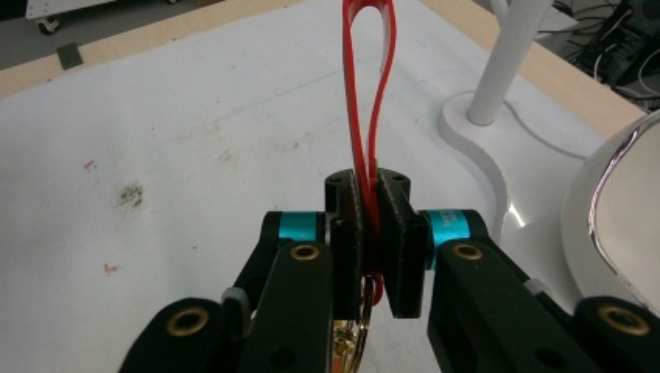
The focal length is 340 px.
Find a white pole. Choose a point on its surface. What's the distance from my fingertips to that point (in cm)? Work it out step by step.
Where the fingertips would meet: pixel (356, 205), depth ≈ 11.2 cm
White pole: pixel (489, 104), depth ≈ 23.9 cm
Ahead = object depth - fingertip depth = 23.9 - 11.2 = 12.7 cm
Right of the fingertips ≈ 10.5 cm
Down from the fingertips ≈ -6.4 cm
Straight-line distance = sqrt(ahead^2 + right^2 + down^2) = sqrt(12.7^2 + 10.5^2 + (-6.4)^2) = 17.7 cm
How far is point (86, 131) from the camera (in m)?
0.286
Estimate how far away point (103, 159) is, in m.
0.268
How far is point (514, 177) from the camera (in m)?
0.224
